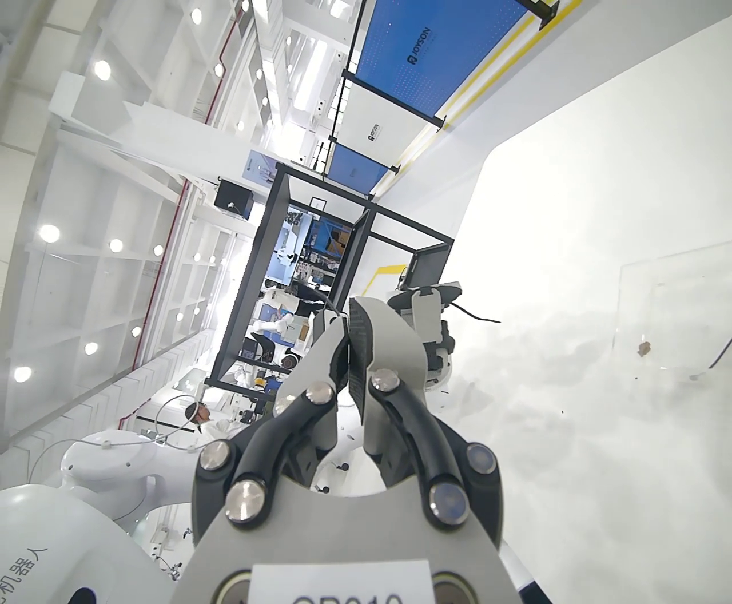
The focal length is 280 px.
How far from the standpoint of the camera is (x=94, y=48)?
2.011 m

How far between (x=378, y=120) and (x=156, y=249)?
3.765 m

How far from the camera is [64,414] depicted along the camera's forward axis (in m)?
2.984

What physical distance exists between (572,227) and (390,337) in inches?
14.69

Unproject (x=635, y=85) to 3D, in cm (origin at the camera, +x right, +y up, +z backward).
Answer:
(34.7, 26.9, -29.4)

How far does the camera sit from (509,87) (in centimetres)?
180.2

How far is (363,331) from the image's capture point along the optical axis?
10.4 cm

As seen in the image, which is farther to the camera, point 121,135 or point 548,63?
point 121,135

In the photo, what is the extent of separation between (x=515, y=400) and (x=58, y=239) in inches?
159.35

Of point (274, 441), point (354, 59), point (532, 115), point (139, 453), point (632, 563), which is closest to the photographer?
point (274, 441)

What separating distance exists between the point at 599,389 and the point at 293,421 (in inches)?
12.22

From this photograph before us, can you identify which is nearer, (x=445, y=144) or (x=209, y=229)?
(x=445, y=144)

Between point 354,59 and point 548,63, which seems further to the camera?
point 354,59

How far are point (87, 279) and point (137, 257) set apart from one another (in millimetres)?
768

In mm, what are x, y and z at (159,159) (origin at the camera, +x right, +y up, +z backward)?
(-2147, 1517, -2837)

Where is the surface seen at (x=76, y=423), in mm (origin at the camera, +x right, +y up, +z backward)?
(-3406, -1490, -3097)

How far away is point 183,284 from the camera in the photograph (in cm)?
487.0

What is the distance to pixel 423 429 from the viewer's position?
0.230ft

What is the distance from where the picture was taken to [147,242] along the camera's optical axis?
3.953 meters

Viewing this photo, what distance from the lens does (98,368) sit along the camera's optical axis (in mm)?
3708

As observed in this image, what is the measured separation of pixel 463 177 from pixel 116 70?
10.938 feet

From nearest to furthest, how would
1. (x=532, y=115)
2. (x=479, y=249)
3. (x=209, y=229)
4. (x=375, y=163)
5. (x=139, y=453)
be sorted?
(x=139, y=453) < (x=479, y=249) < (x=532, y=115) < (x=375, y=163) < (x=209, y=229)

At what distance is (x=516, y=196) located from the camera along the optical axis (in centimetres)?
46.7
